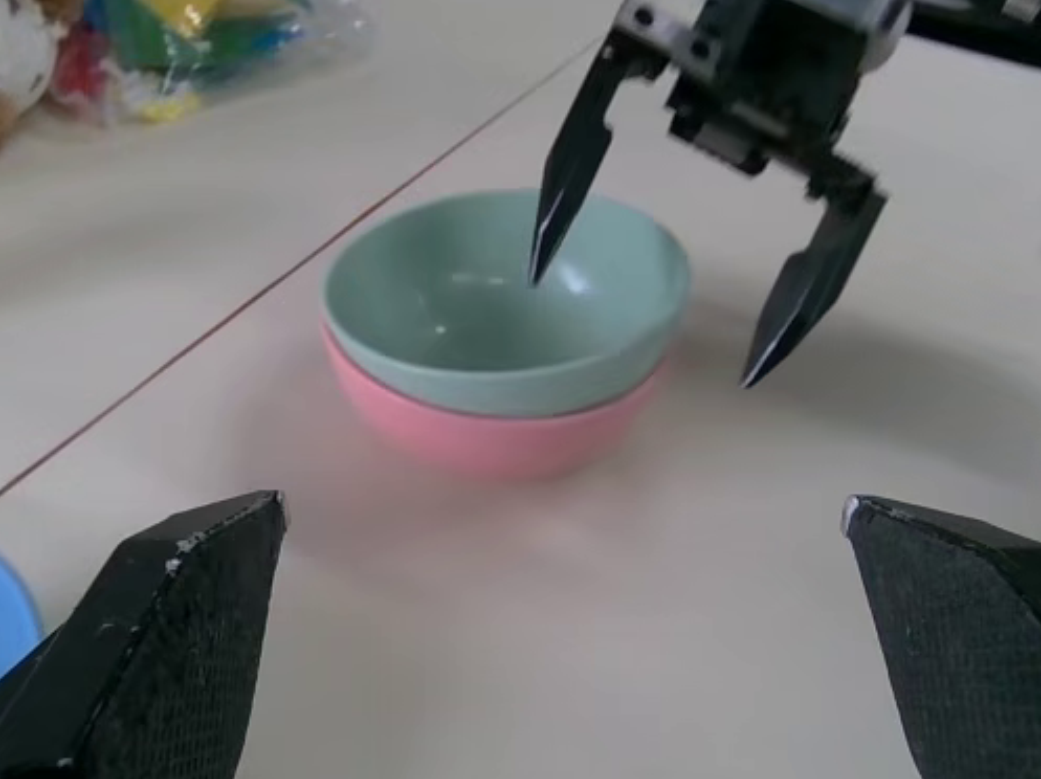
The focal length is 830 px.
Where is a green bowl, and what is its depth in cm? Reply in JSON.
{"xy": [436, 310], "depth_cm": 33.8}
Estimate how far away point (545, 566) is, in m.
0.29
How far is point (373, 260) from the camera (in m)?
0.32
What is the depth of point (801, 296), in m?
0.26
